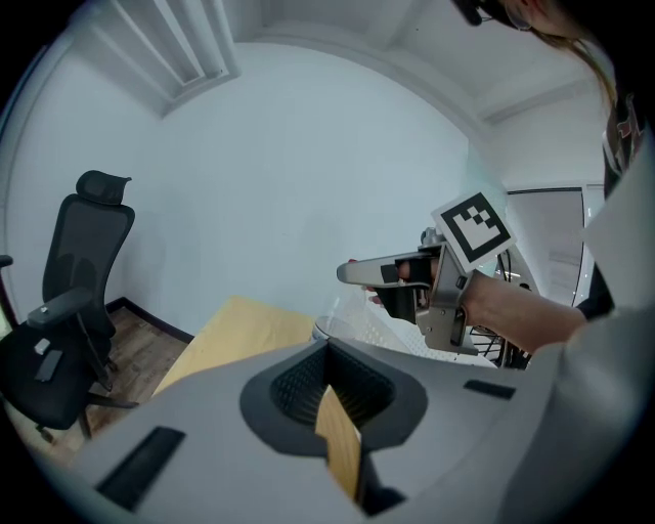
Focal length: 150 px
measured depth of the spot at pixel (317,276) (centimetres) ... 92.9
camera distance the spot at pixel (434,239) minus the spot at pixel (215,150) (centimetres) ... -55.2
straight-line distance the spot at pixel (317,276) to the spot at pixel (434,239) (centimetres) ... 82.0
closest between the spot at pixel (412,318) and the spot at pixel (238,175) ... spot at pixel (412,318)
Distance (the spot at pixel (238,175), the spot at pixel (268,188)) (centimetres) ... 19.9
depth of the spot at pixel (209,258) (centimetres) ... 79.8
